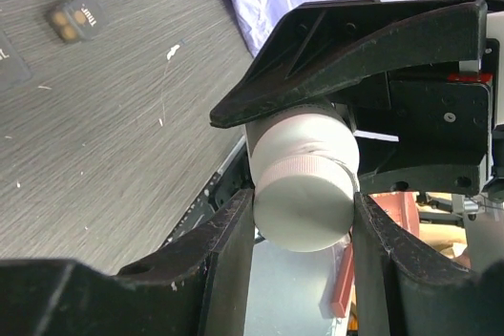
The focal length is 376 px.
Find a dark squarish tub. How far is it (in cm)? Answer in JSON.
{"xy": [75, 19], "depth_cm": 29.0}
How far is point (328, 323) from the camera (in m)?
0.79
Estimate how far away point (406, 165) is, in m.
0.20
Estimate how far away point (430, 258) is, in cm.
8.3
